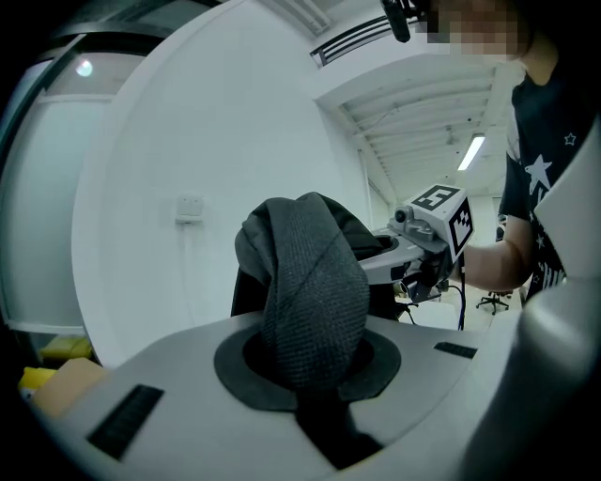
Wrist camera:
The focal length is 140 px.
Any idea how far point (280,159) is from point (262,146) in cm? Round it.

12 centimetres

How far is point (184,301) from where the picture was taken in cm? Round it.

35 centimetres

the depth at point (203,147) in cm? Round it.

41 centimetres

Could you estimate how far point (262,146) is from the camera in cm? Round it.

60 centimetres

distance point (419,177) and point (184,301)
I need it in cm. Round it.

442 centimetres

